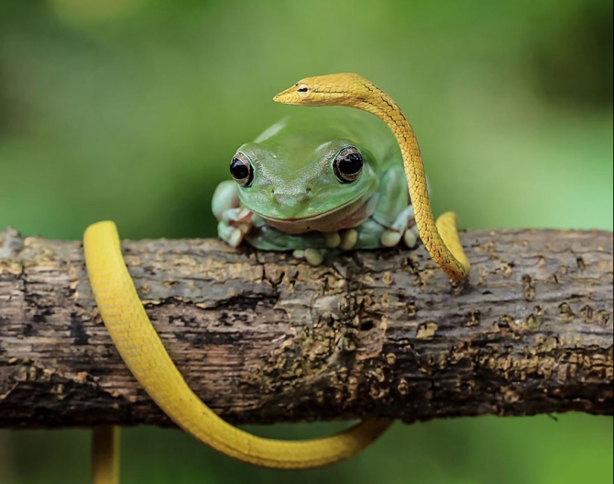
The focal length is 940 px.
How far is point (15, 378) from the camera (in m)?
0.212
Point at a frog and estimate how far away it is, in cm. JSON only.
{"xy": [317, 188], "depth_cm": 20.8}
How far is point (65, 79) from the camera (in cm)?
28.9
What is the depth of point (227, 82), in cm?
28.7
